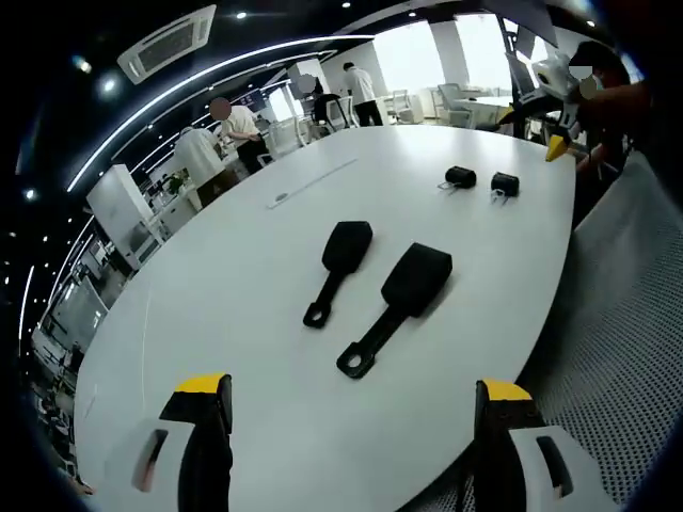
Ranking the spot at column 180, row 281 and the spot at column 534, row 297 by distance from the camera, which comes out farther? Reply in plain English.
The farther one is the spot at column 180, row 281.

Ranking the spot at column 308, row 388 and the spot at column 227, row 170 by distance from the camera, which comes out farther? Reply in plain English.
The farther one is the spot at column 227, row 170.

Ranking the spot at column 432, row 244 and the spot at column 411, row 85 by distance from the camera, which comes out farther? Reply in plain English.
The farther one is the spot at column 411, row 85.

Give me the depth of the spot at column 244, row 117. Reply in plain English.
It's roughly 2.127 metres from the lens.

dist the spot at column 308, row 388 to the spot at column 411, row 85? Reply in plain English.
I get 4.806 metres.

